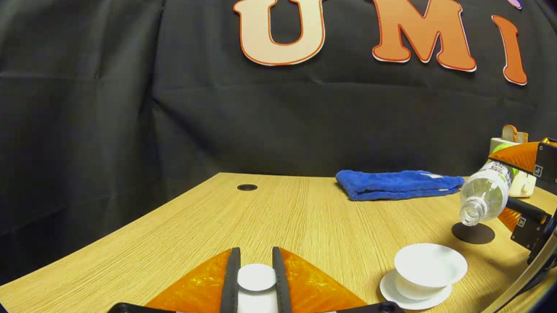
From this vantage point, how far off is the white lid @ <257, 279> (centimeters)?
10.7 cm
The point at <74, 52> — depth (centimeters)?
38.0 cm
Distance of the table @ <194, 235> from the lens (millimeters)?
364 mm
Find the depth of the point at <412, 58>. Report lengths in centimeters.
57.7 cm
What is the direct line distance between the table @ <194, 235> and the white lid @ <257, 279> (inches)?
11.9 in
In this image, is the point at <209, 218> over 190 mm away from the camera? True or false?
true
